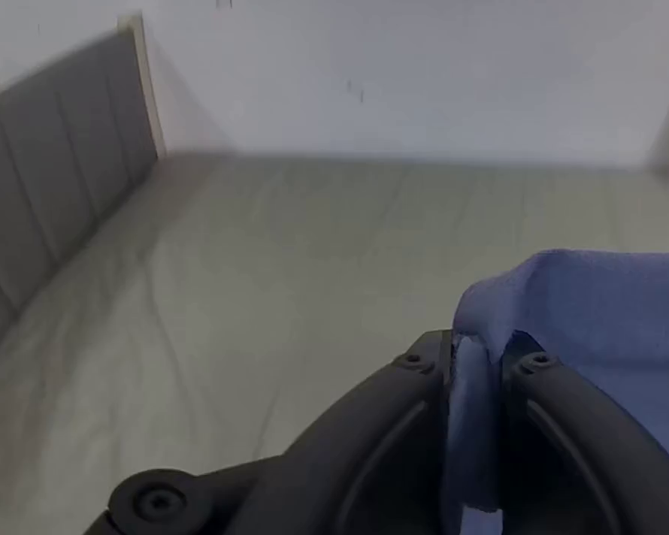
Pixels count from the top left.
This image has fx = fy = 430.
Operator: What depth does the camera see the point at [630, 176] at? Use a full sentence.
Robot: The distance between the lens and the point at [630, 176] is 0.887 m.
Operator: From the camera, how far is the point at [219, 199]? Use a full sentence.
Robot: Seen from the camera, the point at [219, 199] lies at a depth of 0.978 m.
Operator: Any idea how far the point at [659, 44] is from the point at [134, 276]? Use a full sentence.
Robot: The point at [659, 44] and the point at [134, 276] sit about 1.283 m from each other.
